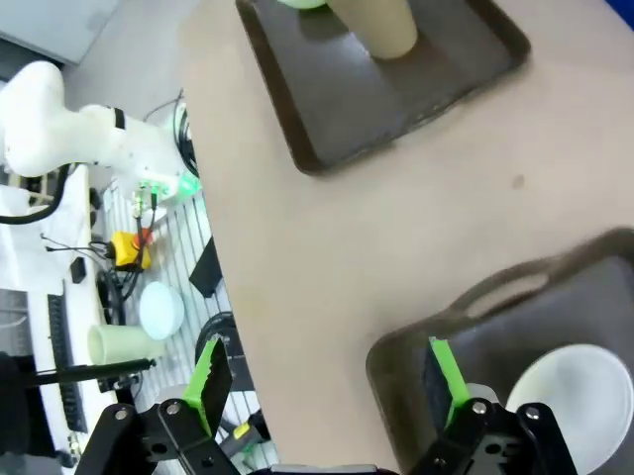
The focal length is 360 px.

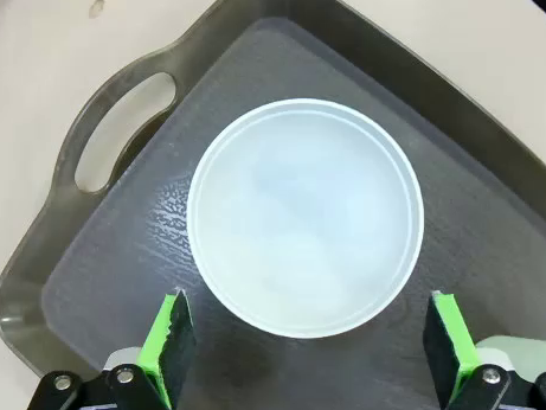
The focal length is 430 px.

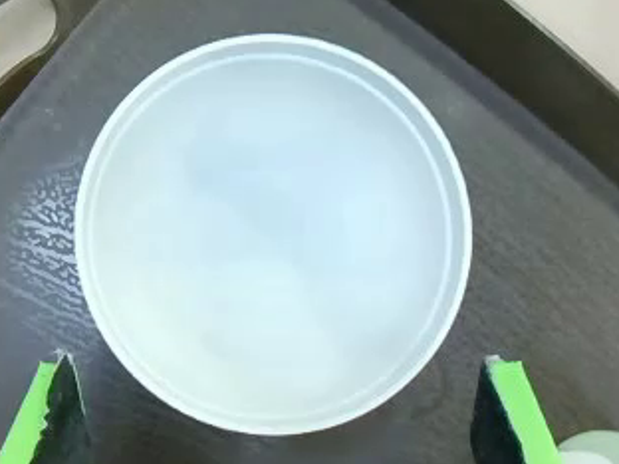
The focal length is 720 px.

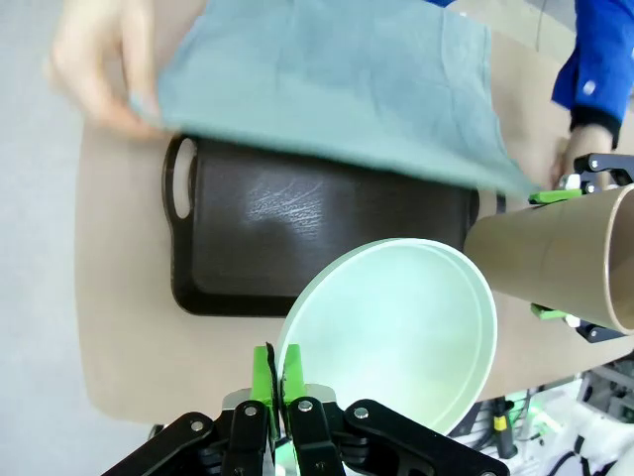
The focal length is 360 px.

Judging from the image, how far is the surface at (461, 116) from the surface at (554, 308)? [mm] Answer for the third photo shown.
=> The distance of the surface at (461, 116) from the surface at (554, 308) is about 83 millimetres.
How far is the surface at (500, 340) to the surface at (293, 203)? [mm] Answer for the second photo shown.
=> Straight-line distance, the surface at (500, 340) to the surface at (293, 203): 151 millimetres.
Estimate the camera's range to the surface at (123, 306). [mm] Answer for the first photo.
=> In camera coordinates, the surface at (123, 306) has a depth of 727 millimetres.
